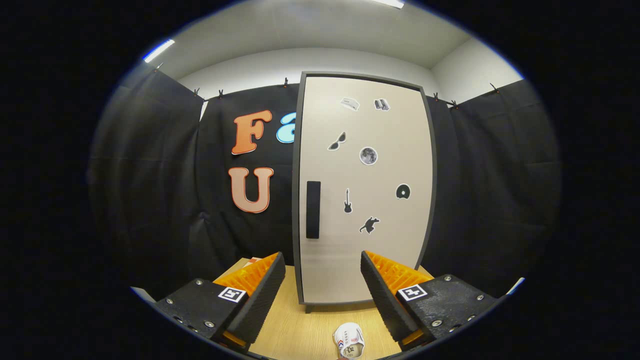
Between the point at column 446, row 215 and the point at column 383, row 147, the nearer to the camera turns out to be the point at column 383, row 147.
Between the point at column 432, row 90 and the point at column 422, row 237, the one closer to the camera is the point at column 422, row 237.
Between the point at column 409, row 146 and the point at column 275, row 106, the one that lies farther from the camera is the point at column 275, row 106.
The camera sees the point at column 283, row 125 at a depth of 90.7 cm.
